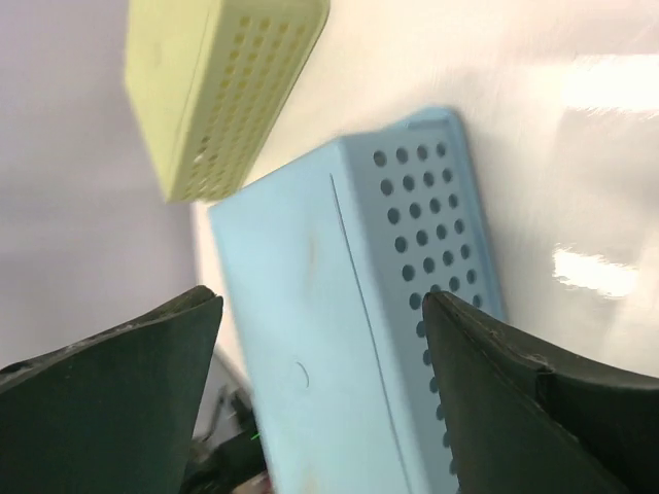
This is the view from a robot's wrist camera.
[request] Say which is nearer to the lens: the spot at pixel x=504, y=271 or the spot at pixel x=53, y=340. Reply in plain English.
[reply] That would be the spot at pixel x=504, y=271.
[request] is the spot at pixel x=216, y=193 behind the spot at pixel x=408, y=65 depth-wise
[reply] yep
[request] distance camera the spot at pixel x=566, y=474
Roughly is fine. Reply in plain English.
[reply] 6 cm or so.
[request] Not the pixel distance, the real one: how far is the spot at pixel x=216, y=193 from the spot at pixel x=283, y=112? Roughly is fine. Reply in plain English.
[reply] Somewhere around 16 cm.
